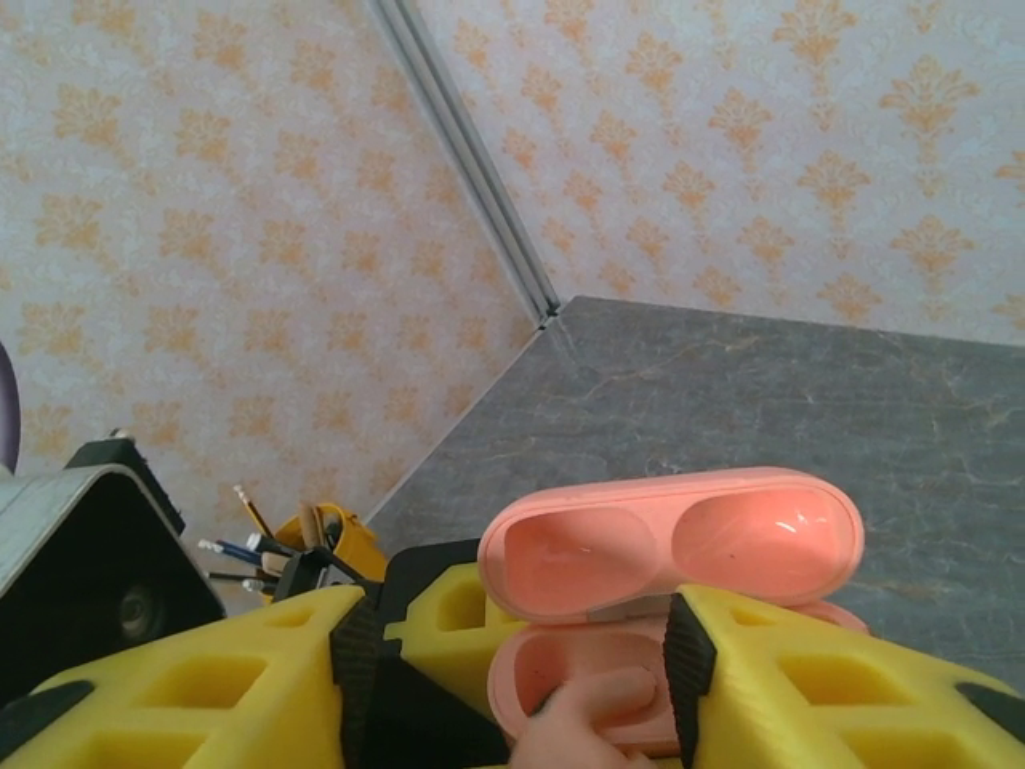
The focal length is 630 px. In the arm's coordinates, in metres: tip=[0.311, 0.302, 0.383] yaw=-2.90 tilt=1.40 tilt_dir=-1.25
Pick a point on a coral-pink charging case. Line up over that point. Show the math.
Coral-pink charging case: at (673, 553)
Spot straight below the gripper: (559, 662)
Offset right in the picture ~ 0.023 m
Offset up in the picture ~ 0.010 m
Picture right, in the arm's axes = (cos(yaw), sin(yaw)) = (cos(-2.90), sin(-2.90)) = (-0.971, -0.239)
Picture up, in the arm's axes = (-sin(yaw), cos(yaw)) = (0.239, -0.971)
Move = offset right * picture right + offset up * picture up = 0.023 * (-0.971, -0.239) + 0.010 * (0.239, -0.971) = (-0.020, -0.015) m
Goal = tip + move = (0.311, 0.302) + (-0.020, -0.015) = (0.291, 0.287) m
Distance to move = sqrt((-0.020)**2 + (-0.015)**2) = 0.025 m
Lined up before the move (within 0.02 m)? 0.025 >= 0.02, so no
